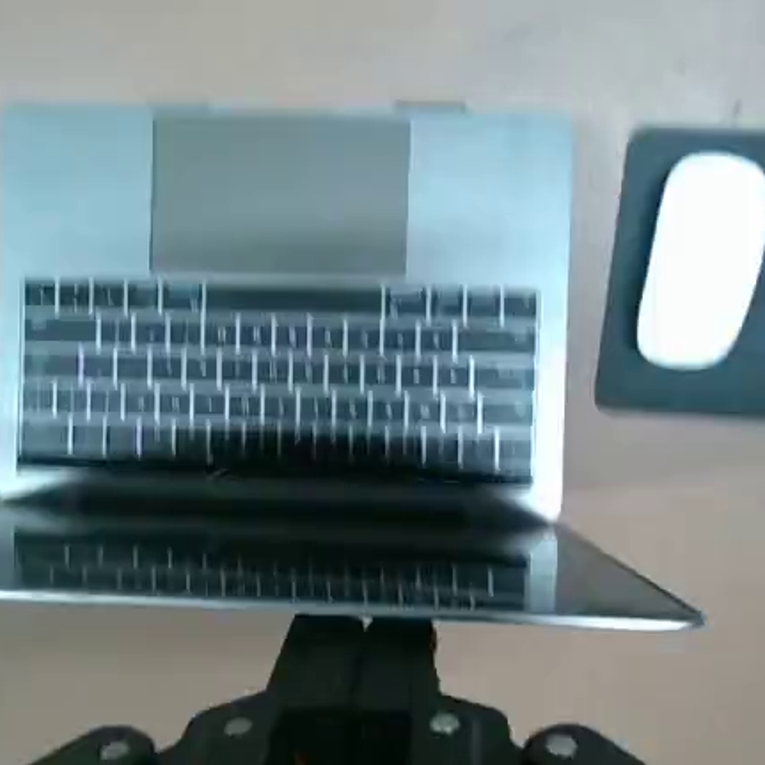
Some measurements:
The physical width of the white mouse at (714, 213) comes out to 6.2 centimeters.
